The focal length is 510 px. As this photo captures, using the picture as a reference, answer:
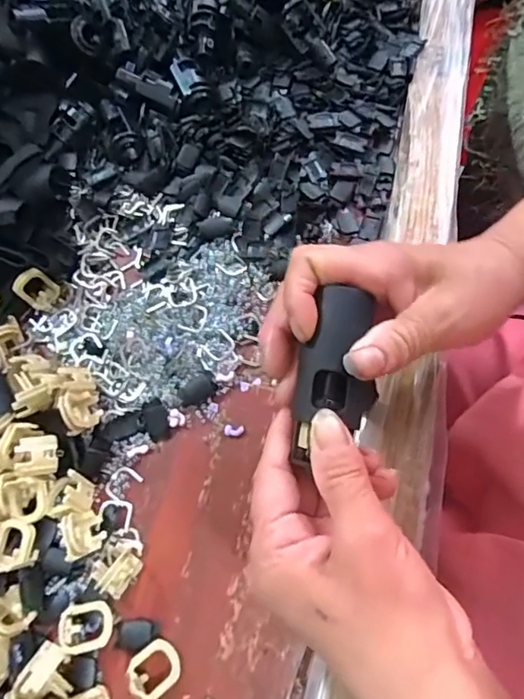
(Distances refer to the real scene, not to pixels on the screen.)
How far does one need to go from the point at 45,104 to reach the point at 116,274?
150mm

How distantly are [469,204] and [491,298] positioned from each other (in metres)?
0.277

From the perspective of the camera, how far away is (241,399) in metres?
0.326

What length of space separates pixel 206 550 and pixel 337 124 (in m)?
0.295

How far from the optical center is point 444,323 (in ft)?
0.714

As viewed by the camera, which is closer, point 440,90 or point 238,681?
point 238,681

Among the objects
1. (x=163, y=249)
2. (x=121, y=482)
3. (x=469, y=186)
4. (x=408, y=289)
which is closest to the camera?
(x=408, y=289)

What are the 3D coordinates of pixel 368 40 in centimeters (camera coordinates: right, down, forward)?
(8.4, -24.4, 37.7)

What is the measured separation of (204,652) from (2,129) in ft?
1.181

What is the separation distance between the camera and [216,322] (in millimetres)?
333

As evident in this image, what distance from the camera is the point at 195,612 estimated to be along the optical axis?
293mm

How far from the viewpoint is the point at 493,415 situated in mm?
365

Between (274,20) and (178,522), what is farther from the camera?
(274,20)

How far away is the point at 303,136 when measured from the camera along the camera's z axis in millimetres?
363

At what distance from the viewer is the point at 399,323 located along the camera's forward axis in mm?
222

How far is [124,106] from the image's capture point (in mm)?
375

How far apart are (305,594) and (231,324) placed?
17.9 cm

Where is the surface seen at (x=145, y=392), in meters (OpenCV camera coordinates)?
(-0.072, 0.025, 0.328)

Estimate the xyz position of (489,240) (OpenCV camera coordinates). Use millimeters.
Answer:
(112, -54, 243)

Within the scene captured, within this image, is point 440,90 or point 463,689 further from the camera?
point 440,90

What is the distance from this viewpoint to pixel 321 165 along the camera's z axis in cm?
36.0

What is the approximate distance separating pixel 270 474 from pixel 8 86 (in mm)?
366

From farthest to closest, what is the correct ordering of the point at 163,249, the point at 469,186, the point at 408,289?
the point at 469,186
the point at 163,249
the point at 408,289
